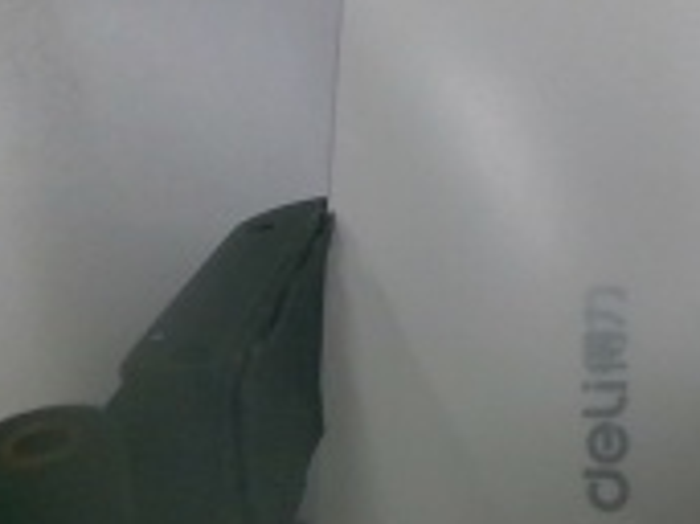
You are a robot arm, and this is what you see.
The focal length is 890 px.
Q1. What's the 3D distance the white eraser at (603, 313) to point (18, 296)?
A1. As the crow flies, the white eraser at (603, 313) to point (18, 296) is 12.1 centimetres.

Q2. Quick one: depth of the white eraser at (603, 313)?
A2. The white eraser at (603, 313) sits 7.9 centimetres from the camera.

Q3. Taking 30 centimetres as the threshold, is point (79, 345) beyond it from the camera?
A3. No.

